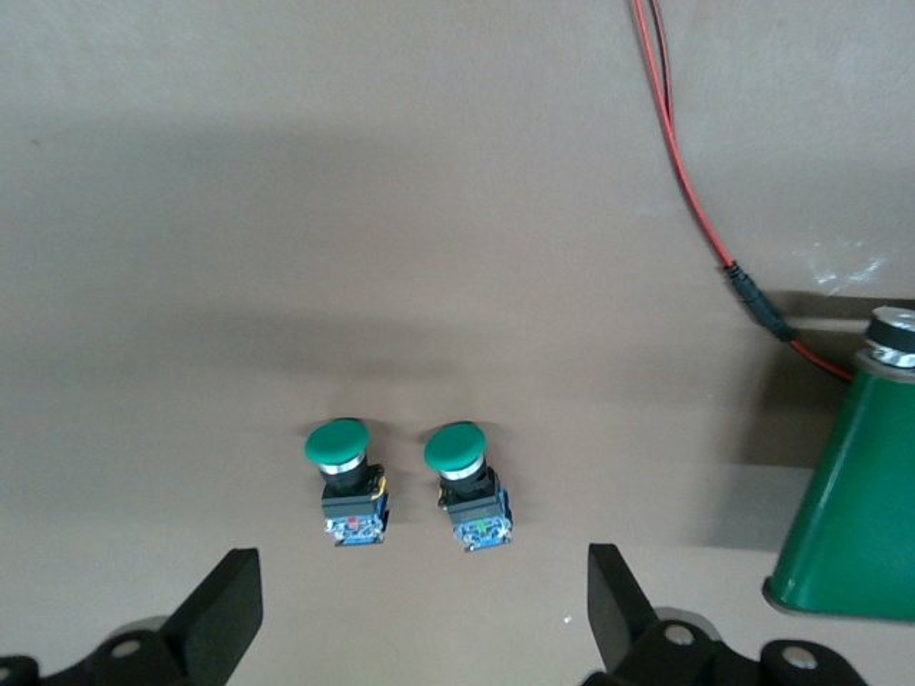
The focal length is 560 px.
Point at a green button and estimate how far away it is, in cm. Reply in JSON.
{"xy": [338, 439], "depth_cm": 33.0}
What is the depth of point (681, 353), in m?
0.323
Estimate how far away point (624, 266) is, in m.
0.302
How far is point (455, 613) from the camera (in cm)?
41.9
